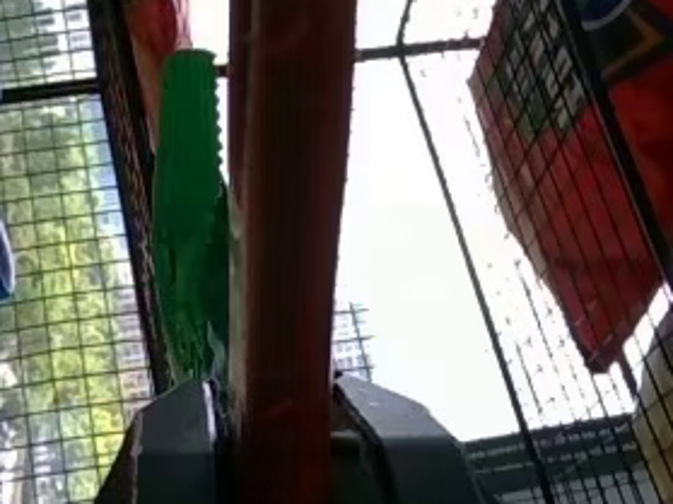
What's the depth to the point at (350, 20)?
approximately 6.3 centimeters
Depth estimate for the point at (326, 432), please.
approximately 6.9 centimeters
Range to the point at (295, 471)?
approximately 6.8 centimeters
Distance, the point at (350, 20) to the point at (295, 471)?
approximately 3.1 centimeters
